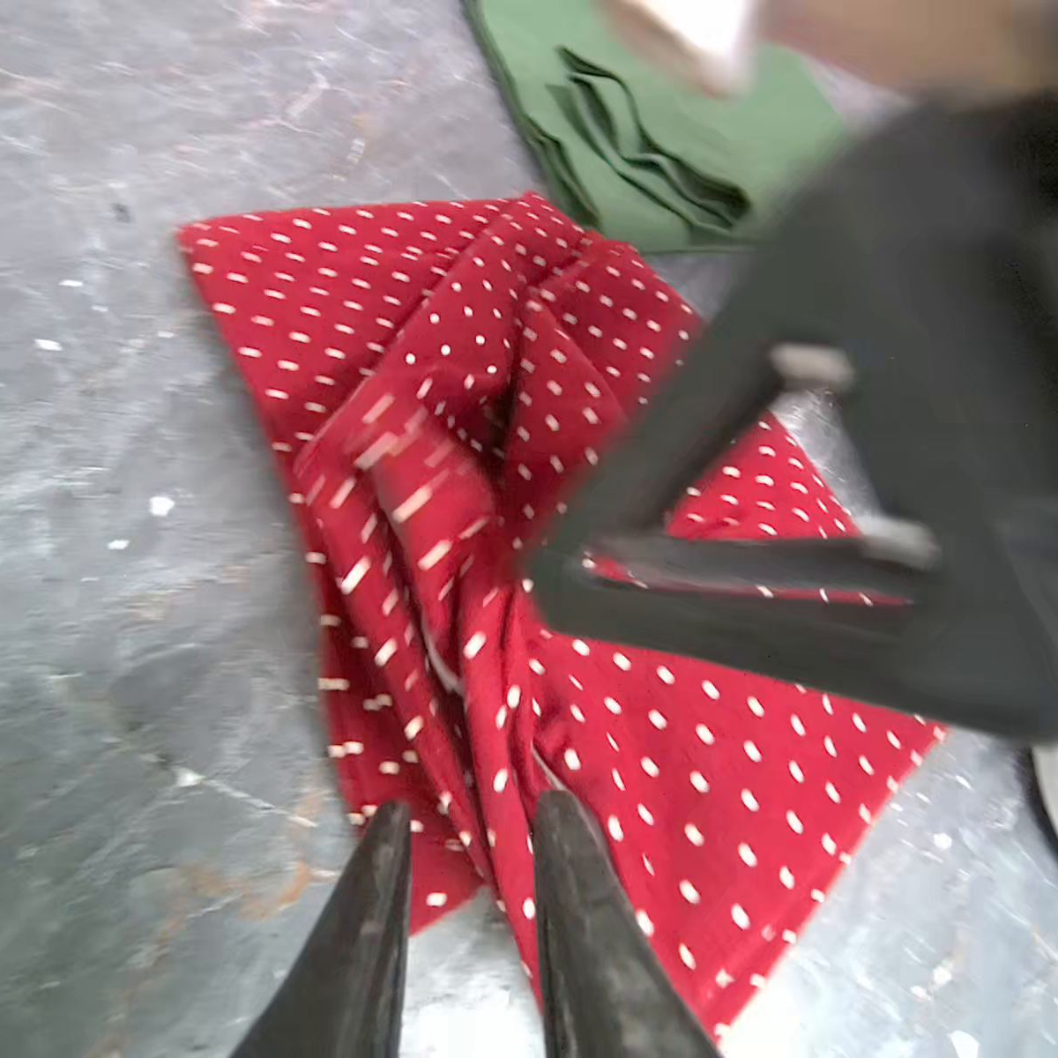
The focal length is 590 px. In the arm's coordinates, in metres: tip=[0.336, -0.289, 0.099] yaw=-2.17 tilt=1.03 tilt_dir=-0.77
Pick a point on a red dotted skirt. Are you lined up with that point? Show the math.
Red dotted skirt: at (685, 751)
Spot straight below the gripper: (396, 859)
Offset right in the image: about 0.083 m
Offset up in the image: about 0.026 m
Image right, in the arm's axes = (cos(yaw), sin(yaw)) = (cos(-2.17), sin(-2.17)) = (-0.564, -0.826)
Image up, in the arm's axes = (-sin(yaw), cos(yaw)) = (0.826, -0.564)
Move = offset right * image right + offset up * image up = 0.083 * (-0.564, -0.826) + 0.026 * (0.826, -0.564) = (-0.025, -0.083) m
Target = tip + move = (0.336, -0.289) + (-0.025, -0.083) = (0.311, -0.372) m
Length of the move = sqrt((-0.025)^2 + (-0.083)^2) = 0.087 m
Lined up (within 0.02 m)? 0.087 >= 0.02, so no
